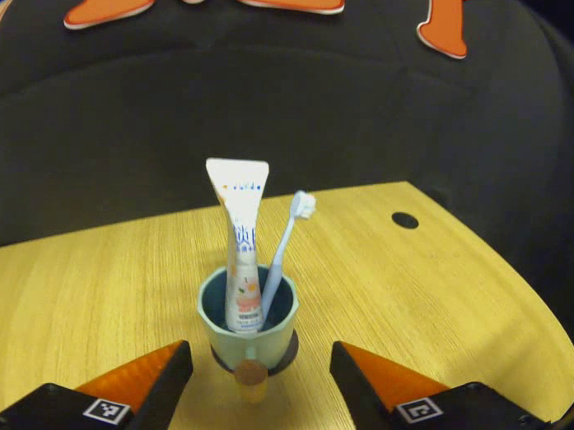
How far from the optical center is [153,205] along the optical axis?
1.317 ft

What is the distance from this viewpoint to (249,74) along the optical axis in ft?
0.969

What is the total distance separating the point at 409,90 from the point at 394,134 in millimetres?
102

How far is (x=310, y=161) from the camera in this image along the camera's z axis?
17.00 inches

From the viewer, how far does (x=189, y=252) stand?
0.334 meters

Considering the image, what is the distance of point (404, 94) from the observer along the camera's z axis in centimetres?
38.2

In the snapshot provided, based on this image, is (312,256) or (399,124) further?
(399,124)

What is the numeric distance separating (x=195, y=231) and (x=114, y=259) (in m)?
0.134

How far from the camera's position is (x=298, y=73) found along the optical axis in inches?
12.27

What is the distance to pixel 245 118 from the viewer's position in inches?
13.48

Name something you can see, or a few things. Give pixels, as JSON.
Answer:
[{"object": "dark round coaster", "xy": [287, 354]}]

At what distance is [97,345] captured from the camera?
0.196 meters

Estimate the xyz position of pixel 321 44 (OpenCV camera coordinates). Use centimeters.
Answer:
(5.6, -26.4, 28.5)

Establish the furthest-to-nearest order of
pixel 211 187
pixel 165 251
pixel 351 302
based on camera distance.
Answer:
pixel 211 187, pixel 165 251, pixel 351 302

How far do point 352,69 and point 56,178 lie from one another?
48.8cm

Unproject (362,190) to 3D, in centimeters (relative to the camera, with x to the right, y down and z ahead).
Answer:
(14.9, -5.6, 50.1)

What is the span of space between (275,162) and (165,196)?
0.190 metres

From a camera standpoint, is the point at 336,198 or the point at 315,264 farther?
the point at 336,198
